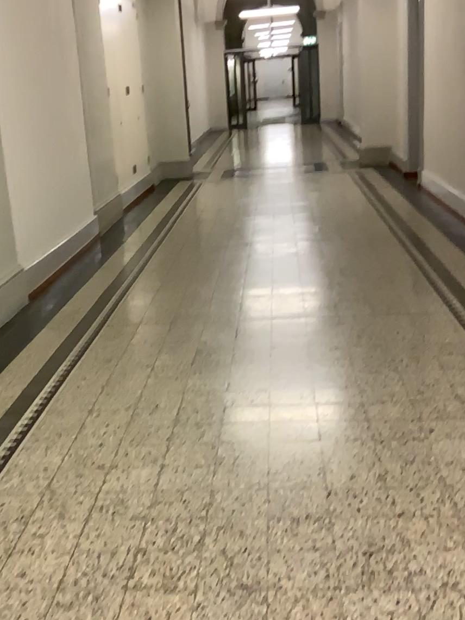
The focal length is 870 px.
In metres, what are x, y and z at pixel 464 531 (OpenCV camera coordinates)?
(0.71, 0.68, 2.72)

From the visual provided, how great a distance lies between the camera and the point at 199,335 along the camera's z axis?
4879 millimetres

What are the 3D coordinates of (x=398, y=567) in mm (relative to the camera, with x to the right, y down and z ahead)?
(475, 739, 2545)

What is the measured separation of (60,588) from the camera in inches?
98.3

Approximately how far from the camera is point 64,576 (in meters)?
2.56

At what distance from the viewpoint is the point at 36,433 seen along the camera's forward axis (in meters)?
3.64

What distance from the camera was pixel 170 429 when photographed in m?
3.61

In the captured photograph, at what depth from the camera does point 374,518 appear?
283 cm

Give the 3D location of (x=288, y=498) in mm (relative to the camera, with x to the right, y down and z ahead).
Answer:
(189, 640, 2985)

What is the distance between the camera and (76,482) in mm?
3167

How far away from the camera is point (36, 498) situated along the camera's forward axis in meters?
3.05

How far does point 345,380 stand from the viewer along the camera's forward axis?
4110mm
